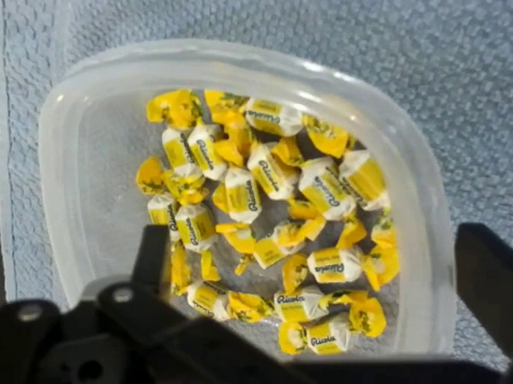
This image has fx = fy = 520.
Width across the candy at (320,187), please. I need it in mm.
14 millimetres
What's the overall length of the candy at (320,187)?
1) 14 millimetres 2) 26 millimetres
2
